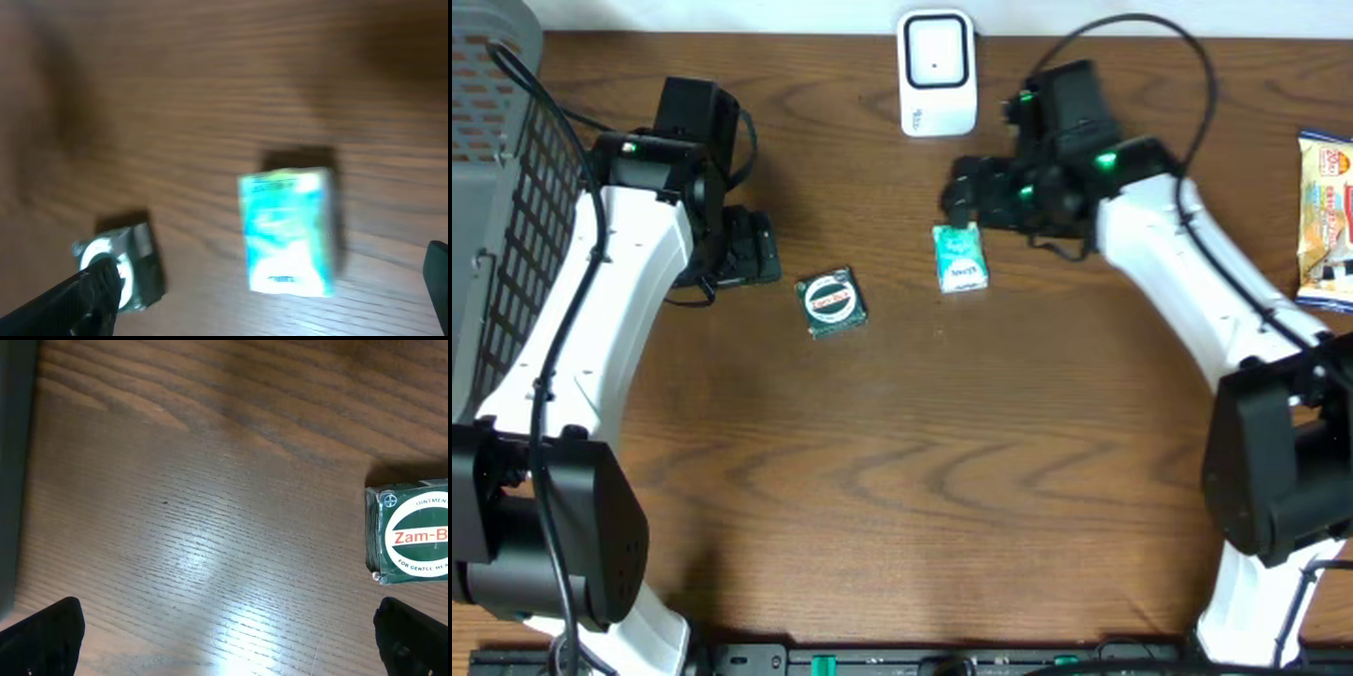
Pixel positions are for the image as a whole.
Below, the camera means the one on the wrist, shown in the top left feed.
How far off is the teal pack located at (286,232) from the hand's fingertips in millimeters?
77 millimetres
